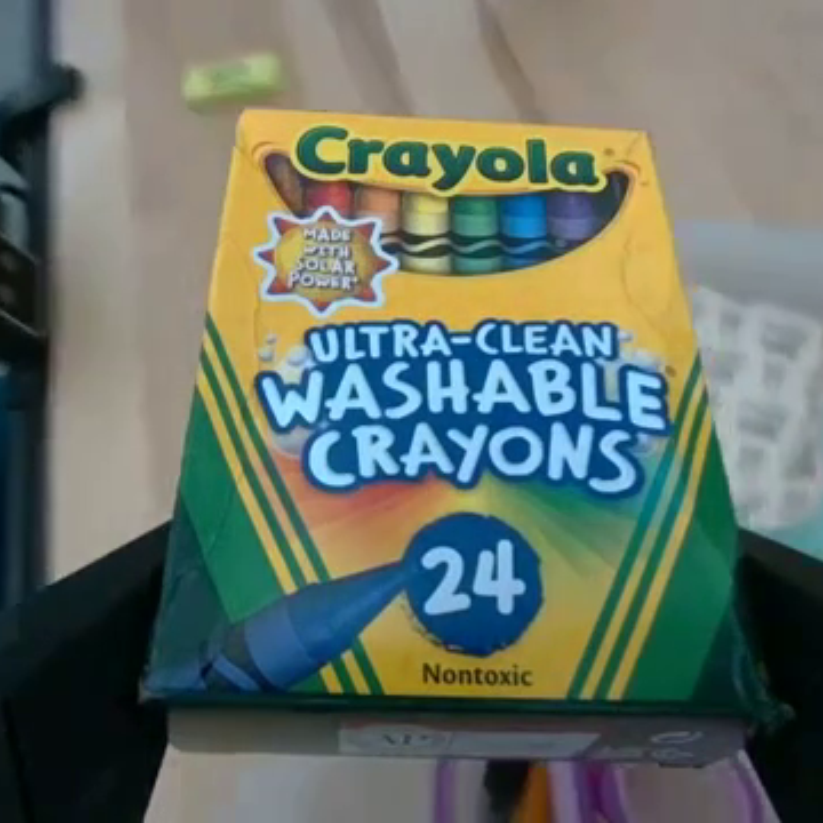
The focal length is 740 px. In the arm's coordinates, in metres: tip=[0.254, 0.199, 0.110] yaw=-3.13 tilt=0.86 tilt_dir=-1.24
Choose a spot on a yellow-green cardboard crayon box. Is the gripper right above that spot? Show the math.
Yellow-green cardboard crayon box: at (449, 424)
Going straight down, the gripper lands at: (438, 540)
Gap right in the image ≈ 0.008 m
Gap up in the image ≈ 0.007 m
Image right, in the arm's axes = (cos(yaw), sin(yaw)) = (cos(-3.13), sin(-3.13)) = (-1.000, -0.012)
Image up, in the arm's axes = (-sin(yaw), cos(yaw)) = (0.012, -1.000)
Move = gap right * image right + gap up * image up = 0.008 * (-1.000, -0.012) + 0.007 * (0.012, -1.000) = (-0.008, -0.007) m
New position = tip + move = (0.254, 0.199) + (-0.008, -0.007) = (0.246, 0.192) m
Distance to move = sqrt((-0.008)^2 + (-0.007)^2) = 0.011 m
Lined up (within 0.02 m)? 0.011 < 0.02, so yes
